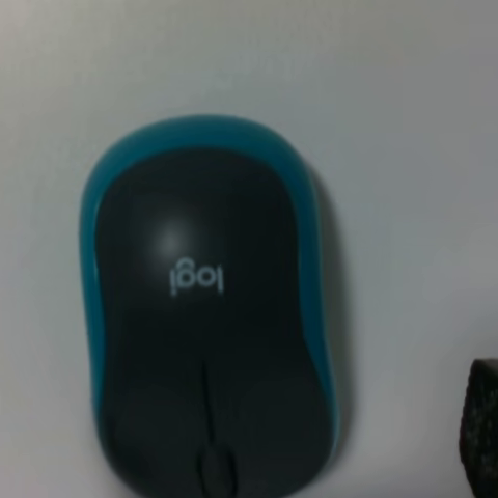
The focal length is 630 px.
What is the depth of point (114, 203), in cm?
12.8
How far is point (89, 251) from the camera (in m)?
0.13
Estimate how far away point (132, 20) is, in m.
0.16
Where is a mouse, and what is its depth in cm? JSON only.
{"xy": [214, 378], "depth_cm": 12.9}
